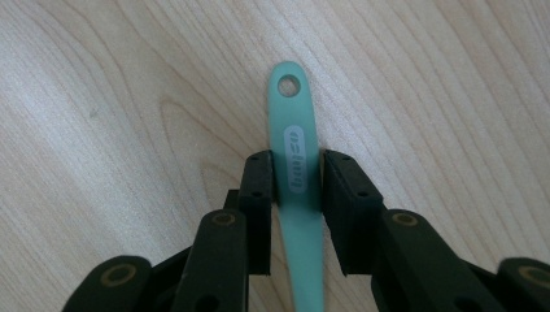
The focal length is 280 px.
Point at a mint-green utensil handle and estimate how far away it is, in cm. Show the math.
Position in the image: (292, 133)
Opposite edges: (278, 189), (319, 184)
Apparent size = √((319 − 278)² + (189 − 184)²) = 41 px
Real size ≈ 1.4 cm
Distance from the camera = focal length × real size / apparent size = 280 × 1.4 / 41 = 9.6 cm
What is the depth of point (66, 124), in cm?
10.9
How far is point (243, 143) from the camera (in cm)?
11.1
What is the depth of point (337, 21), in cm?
10.5
